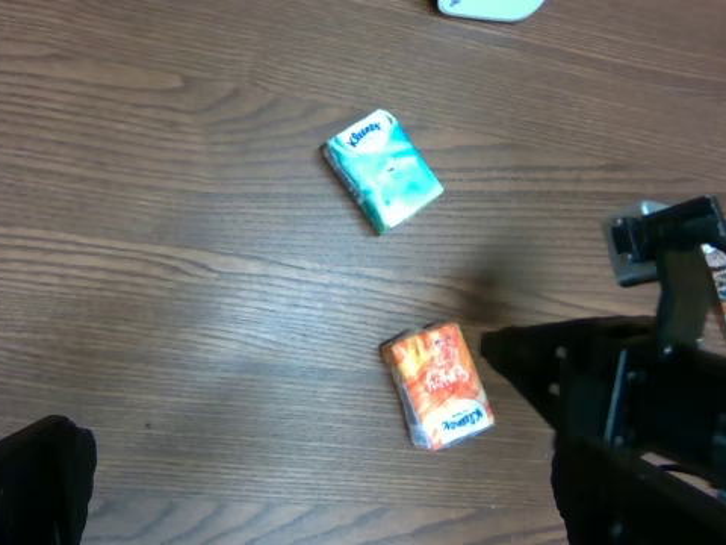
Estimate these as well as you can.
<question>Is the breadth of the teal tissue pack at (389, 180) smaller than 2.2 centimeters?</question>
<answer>No.</answer>
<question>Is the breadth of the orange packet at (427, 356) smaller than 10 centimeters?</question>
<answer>Yes.</answer>
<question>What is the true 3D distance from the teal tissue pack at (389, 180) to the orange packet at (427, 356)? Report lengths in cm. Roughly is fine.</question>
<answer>They're about 12 centimeters apart.</answer>
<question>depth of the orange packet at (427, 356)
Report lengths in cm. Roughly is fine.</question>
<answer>I'd say 33 centimeters.</answer>
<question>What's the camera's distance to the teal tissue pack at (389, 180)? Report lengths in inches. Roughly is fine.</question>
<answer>13 inches from the camera.</answer>
